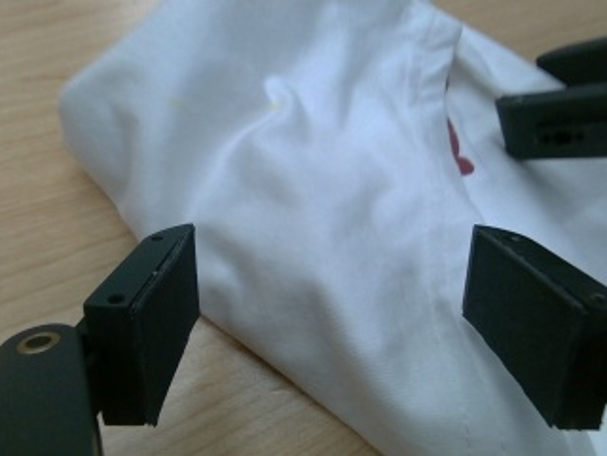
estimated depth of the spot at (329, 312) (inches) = 3.9
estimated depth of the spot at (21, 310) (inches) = 4.9
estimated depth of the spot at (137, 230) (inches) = 4.7
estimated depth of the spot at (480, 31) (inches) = 8.2
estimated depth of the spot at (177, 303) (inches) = 3.3
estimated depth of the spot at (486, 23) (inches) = 8.4
